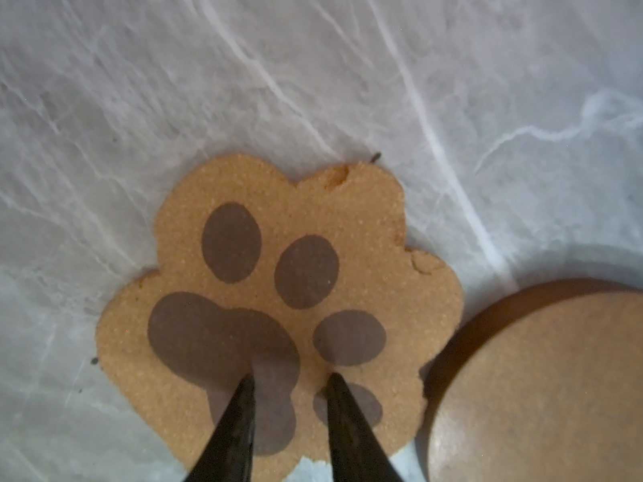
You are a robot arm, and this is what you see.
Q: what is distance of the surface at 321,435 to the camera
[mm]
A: 102
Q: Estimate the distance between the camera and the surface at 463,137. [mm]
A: 93
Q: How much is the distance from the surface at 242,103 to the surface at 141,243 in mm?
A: 58
